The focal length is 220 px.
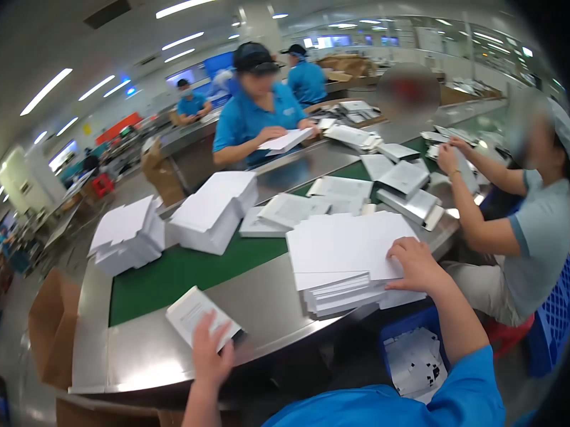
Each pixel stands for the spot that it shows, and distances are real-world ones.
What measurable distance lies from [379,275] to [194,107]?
2.697 meters

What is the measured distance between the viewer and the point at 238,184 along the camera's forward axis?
2.400ft

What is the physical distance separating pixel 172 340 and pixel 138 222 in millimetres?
381

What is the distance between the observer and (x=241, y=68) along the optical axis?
0.743 meters

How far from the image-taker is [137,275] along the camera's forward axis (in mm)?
639

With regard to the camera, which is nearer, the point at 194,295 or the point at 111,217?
the point at 194,295

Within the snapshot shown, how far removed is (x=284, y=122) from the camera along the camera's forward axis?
0.936 metres

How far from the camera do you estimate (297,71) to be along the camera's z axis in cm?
172.8

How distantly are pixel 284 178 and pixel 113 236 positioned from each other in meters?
0.797

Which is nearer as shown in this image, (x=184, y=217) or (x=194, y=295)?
(x=194, y=295)

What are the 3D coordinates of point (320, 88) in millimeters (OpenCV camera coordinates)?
(372, -1209, 1842)

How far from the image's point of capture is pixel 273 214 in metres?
0.666

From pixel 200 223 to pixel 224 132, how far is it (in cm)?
47.9

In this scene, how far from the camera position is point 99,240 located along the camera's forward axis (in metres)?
0.567

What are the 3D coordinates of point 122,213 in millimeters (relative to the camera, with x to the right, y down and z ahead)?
(-575, -8, 623)

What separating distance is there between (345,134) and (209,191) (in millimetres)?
677

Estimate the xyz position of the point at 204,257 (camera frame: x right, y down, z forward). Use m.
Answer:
(-0.263, 0.143, 0.671)

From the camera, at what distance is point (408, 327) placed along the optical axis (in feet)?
2.906

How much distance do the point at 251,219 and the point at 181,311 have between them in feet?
1.176

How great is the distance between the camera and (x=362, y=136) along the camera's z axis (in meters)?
0.951
